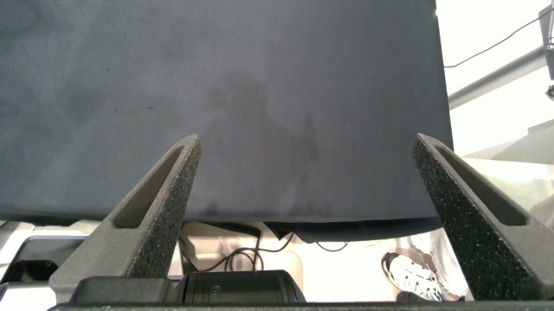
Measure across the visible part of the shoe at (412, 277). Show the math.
True span ≈ 11.8 cm
Opposite edges: (405, 291), (420, 265)
Span in the image = √((420 − 405)² + (291 − 265)²) = 30 px
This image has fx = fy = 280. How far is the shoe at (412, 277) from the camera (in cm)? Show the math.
Distance from the camera = focal length × true span / span in the image = 280 × 11.8 / 30 = 110.1 cm
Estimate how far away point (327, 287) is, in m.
1.070
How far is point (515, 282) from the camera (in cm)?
6.8
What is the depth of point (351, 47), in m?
0.359
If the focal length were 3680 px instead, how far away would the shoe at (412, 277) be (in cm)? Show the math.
Distance from the camera = focal length × true span / span in the image = 3680 × 11.8 / 30 = 1447.5 cm
